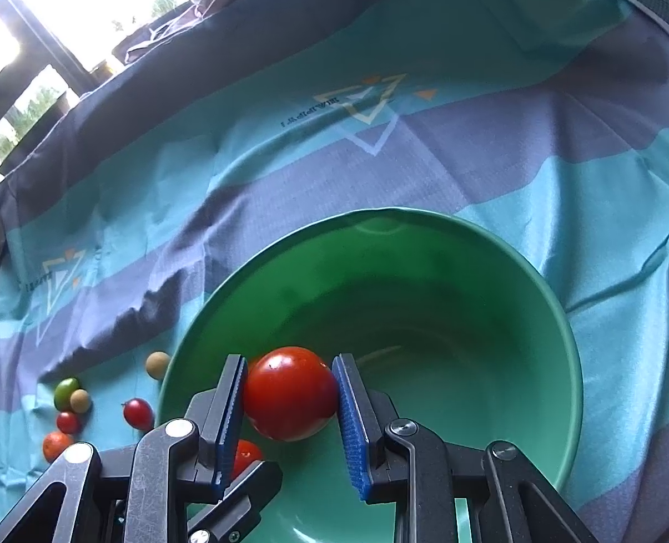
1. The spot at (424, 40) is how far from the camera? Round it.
I'd estimate 41 cm.
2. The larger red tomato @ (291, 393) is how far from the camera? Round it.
I'd estimate 10 cm.
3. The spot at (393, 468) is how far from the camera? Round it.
I'd estimate 7 cm.
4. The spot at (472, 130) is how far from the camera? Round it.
I'd estimate 32 cm.
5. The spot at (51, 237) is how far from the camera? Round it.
I'd estimate 50 cm.
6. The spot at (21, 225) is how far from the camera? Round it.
I'd estimate 49 cm.
